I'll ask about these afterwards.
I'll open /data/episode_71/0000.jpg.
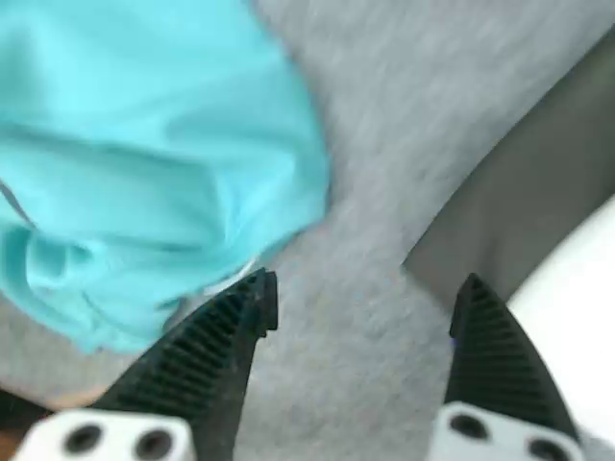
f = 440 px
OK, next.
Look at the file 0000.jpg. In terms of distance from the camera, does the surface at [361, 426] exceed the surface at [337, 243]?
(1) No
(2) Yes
2

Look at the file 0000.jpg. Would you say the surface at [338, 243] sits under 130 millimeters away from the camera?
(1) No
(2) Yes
1

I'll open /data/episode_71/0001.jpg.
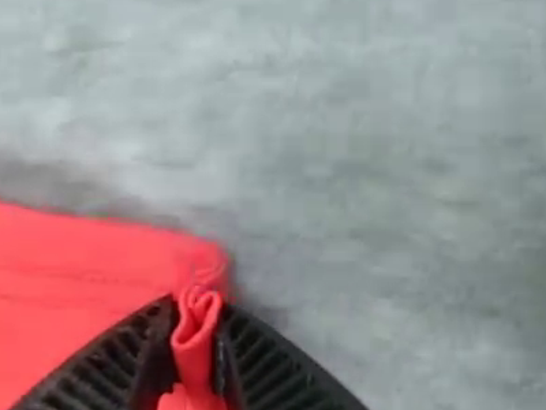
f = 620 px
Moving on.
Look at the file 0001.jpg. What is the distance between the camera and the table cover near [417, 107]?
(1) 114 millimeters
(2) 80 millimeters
1

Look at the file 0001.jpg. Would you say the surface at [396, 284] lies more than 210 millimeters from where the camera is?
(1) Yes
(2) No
2

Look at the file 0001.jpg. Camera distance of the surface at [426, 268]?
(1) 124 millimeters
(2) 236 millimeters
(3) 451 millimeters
1

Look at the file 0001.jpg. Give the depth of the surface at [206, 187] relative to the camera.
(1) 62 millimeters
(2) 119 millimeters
2

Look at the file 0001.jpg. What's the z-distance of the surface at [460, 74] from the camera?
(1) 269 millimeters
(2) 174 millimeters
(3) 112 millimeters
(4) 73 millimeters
3

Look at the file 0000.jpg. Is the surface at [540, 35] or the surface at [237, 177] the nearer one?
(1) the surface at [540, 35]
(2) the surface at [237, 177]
1

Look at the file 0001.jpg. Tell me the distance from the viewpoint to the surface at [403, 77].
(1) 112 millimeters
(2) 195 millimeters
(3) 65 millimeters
1

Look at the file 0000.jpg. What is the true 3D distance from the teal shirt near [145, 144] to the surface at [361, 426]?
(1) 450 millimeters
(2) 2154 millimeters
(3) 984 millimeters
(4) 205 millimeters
4

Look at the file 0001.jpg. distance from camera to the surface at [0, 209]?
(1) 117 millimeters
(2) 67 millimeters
1

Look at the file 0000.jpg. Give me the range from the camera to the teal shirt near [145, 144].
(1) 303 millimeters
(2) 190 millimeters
2

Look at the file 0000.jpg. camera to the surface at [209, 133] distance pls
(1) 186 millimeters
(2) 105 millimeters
1

